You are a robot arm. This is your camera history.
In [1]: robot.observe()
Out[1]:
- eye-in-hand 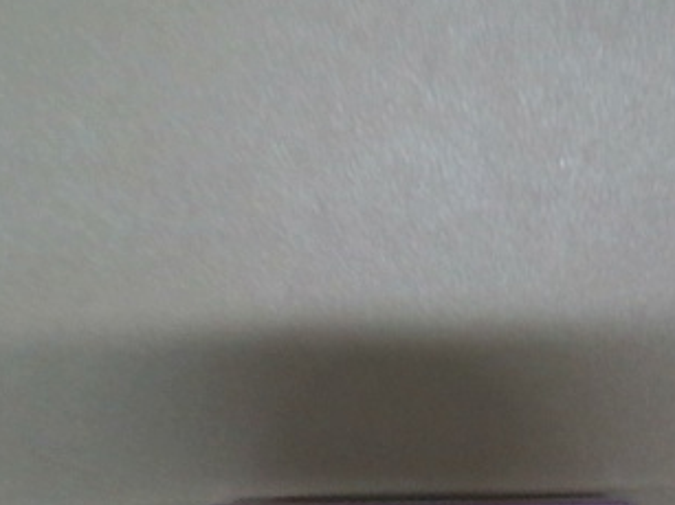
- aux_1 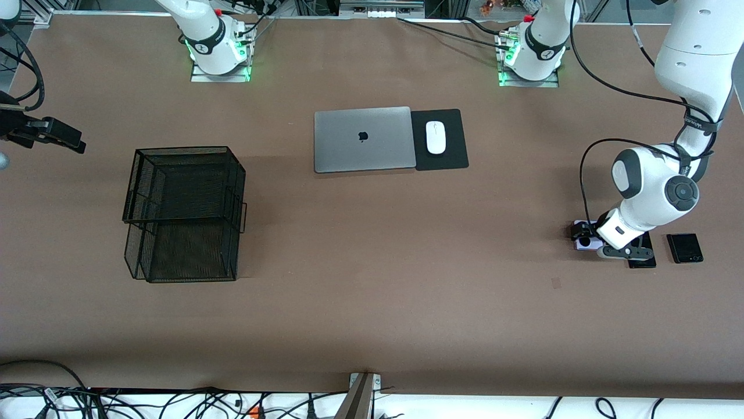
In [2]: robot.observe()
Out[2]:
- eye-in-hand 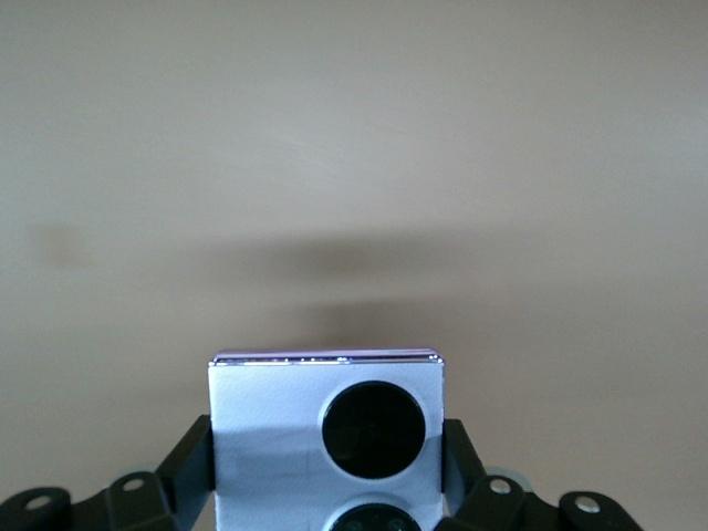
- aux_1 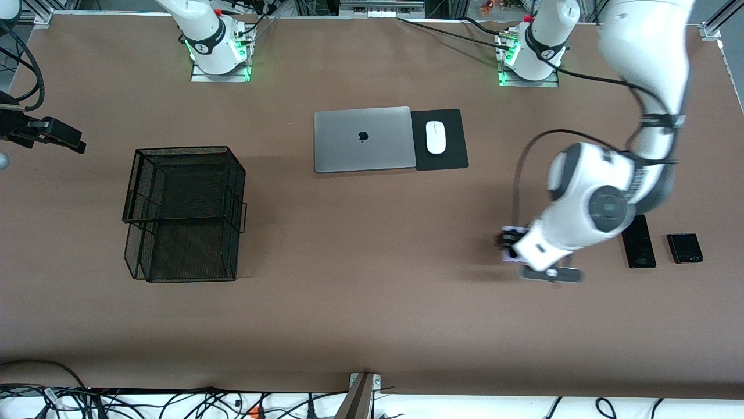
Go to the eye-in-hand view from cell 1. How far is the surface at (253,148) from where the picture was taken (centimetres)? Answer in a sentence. The camera is separated from the surface at (253,148) by 15.0 centimetres.
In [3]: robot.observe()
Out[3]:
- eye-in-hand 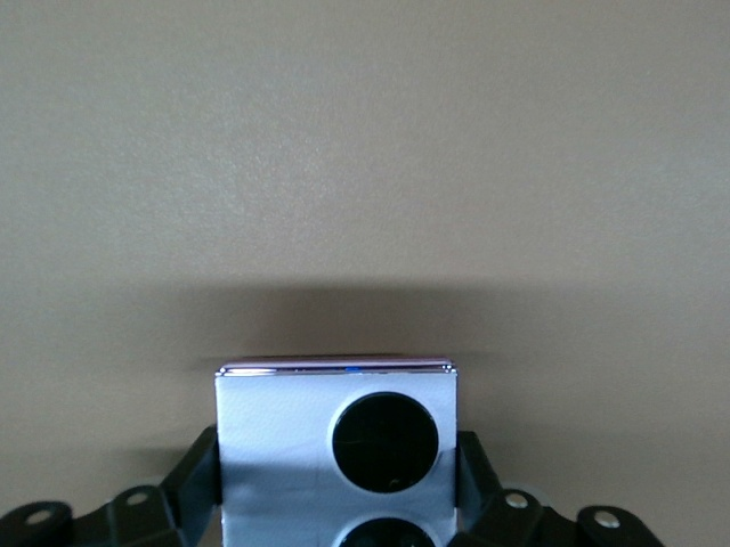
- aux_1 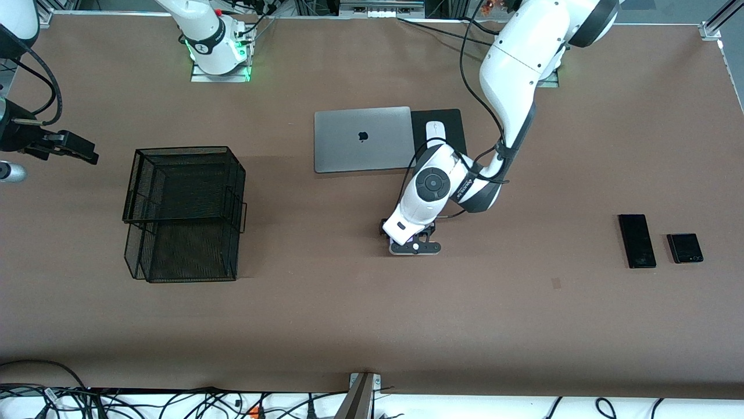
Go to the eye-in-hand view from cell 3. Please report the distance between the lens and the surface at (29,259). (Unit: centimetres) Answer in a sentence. The camera sees the surface at (29,259) at a depth of 13.8 centimetres.
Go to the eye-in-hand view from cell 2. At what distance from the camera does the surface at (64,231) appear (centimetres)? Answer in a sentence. In camera coordinates, the surface at (64,231) has a depth of 28.5 centimetres.
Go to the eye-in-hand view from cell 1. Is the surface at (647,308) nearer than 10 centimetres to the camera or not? no
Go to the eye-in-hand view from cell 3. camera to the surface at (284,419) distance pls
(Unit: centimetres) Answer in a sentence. The photo places the surface at (284,419) at a depth of 13.3 centimetres.
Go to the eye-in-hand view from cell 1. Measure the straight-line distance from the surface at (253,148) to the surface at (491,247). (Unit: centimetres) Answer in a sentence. The straight-line distance between the surface at (253,148) and the surface at (491,247) is 4.3 centimetres.
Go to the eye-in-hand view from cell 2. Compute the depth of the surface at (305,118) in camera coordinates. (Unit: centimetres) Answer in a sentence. The camera is separated from the surface at (305,118) by 28.0 centimetres.
